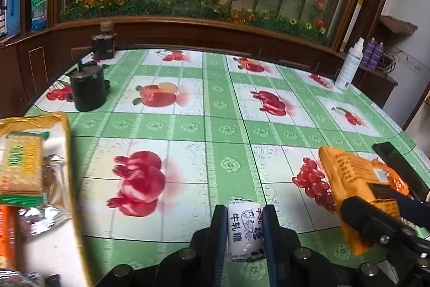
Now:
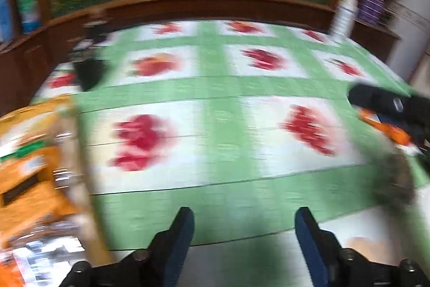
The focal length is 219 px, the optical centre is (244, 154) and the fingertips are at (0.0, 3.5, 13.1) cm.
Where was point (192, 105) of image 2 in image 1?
[198, 148]
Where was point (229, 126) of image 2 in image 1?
[235, 177]
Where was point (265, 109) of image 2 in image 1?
[272, 160]
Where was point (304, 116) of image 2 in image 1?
[311, 170]
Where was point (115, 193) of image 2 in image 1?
[108, 238]
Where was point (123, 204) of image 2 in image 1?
[117, 253]
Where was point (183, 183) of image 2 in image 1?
[185, 237]
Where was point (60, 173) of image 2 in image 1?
[47, 204]
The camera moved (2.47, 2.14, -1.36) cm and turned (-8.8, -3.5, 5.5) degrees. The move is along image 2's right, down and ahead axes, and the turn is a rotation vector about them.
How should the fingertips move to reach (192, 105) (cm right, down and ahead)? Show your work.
Match in image 1: (198, 148)
Lens distortion: too large to triangulate
Depth ≈ 28.4 cm
Right of the camera ≈ -7.0 cm
Down from the camera ≈ -6.6 cm
Offset = (right, down, depth) - fingertips = (-7.0, -6.6, 28.4) - (0.0, 3.5, 13.1) = (-7.0, -10.1, 15.3) cm
Between the fingers? no
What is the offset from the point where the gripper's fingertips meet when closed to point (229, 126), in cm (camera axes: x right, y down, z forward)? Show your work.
Match in image 1: (235, 177)
Lens distortion: small
Corrected for the turn = (235, 177) rotated by (8.8, 3.5, -5.5) degrees = (249, 143)
Disparity in x = 249 - 229 = 20 px
Pixels from centre = 249 - 244 = 5 px
Depth = (focal length × move right - pixels from centre × move ahead) / disparity = (219 × 2.47 - 5 × (-1.36)) / 20 = (540.93 - (-6.8)) / 20 = 547.73 / 20 = 27.4 cm
Right of the camera = (x - centre x) × depth / focal length = (229 - 244) × 27.4 / 219 = -1.9 cm
Down from the camera = (y - centre y) × depth / focal length = (126 - 154) × 27.4 / 219 = -3.5 cm
Offset = (right, down, depth) - fingertips = (-1.9, -3.5, 27.4) - (0.0, 3.5, 13.1) = (-1.9, -7.0, 14.3) cm
Between the fingers? no
